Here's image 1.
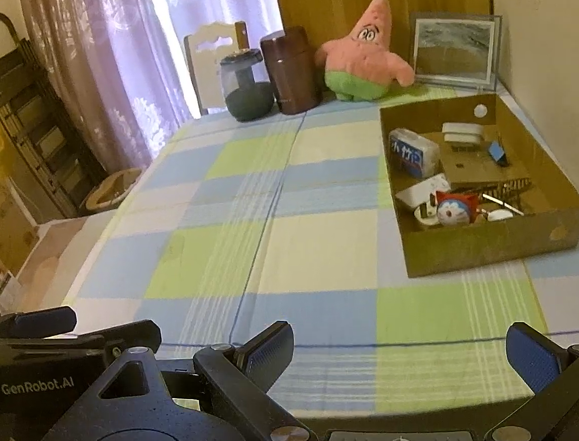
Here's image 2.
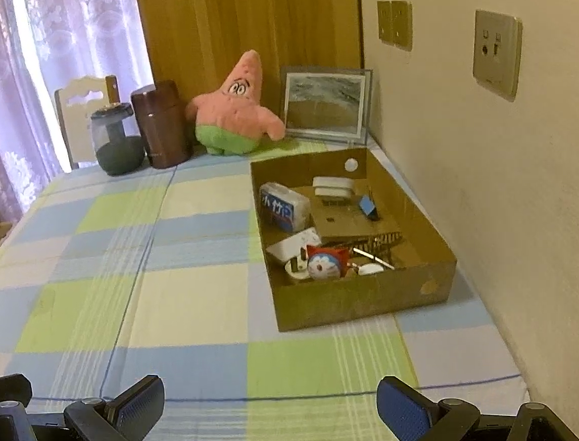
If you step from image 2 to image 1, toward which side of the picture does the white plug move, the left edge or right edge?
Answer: Right edge
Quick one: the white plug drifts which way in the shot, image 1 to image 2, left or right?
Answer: Left
